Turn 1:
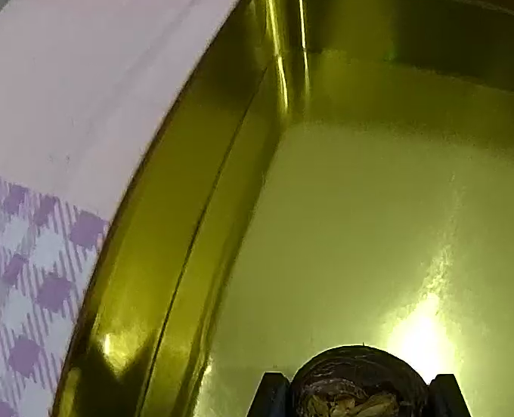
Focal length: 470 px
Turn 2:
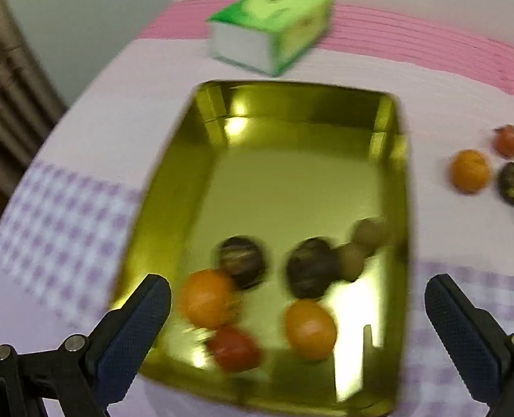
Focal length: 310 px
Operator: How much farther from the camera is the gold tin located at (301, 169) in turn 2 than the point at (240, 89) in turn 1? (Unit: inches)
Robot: 3.4
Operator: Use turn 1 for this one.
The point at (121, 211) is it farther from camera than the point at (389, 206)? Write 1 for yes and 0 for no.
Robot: 0
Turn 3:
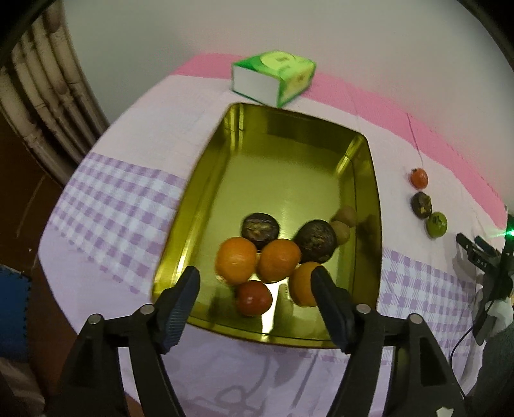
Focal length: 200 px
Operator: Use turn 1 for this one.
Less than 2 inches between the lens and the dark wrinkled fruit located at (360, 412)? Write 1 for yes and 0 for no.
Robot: 0
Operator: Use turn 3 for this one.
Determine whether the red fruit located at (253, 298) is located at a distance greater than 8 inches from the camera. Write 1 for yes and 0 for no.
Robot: 0
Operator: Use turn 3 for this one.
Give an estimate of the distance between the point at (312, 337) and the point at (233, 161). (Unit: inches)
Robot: 8.3
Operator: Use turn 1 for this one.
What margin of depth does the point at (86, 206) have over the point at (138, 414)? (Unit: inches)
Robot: 1.8
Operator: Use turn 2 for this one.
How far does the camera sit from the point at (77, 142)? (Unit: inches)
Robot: 12.4
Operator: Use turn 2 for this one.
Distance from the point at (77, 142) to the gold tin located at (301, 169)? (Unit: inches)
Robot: 10.4
